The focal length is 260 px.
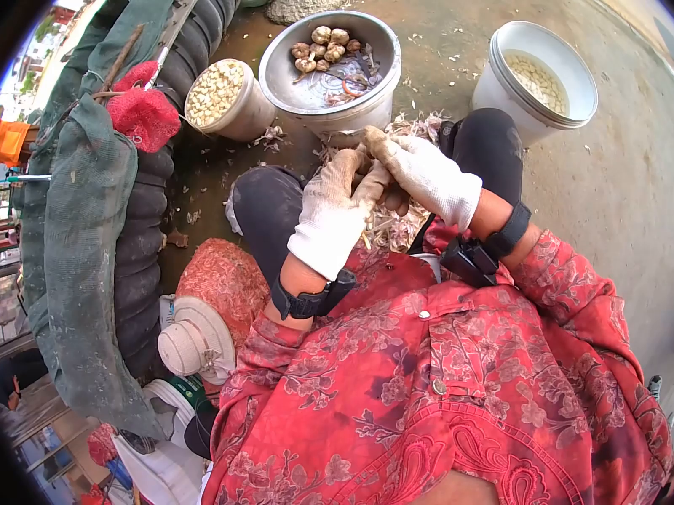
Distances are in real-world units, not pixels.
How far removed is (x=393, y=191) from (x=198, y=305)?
2.248 ft

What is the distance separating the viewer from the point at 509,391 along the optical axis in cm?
13.6

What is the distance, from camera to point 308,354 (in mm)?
251

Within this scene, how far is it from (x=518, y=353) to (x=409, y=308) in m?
0.12

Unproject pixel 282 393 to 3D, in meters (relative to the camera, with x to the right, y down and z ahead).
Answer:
(-0.051, 0.126, 0.205)

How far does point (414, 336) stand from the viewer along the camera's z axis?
0.22 meters

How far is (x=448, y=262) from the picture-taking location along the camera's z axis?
26.2 cm

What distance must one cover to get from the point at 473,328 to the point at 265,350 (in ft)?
0.74

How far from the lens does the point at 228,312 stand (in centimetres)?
71.9

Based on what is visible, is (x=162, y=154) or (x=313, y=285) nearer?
(x=313, y=285)

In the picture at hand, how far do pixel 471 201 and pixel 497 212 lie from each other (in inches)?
1.18

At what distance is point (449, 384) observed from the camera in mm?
153

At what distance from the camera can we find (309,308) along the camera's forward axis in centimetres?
27.9

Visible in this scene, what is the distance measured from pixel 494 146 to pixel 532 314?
0.815 feet

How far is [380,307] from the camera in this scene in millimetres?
250

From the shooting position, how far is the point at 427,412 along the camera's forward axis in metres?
0.13

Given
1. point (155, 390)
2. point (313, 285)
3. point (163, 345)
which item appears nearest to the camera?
point (313, 285)

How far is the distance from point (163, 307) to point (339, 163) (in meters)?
1.14

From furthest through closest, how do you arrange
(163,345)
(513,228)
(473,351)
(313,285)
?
(163,345) > (313,285) > (513,228) > (473,351)

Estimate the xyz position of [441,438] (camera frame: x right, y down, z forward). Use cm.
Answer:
(6.0, 11.2, 11.6)

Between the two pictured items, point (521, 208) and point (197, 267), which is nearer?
point (521, 208)

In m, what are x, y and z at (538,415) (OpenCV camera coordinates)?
(0.136, 0.113, 0.111)

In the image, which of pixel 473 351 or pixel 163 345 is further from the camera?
pixel 163 345
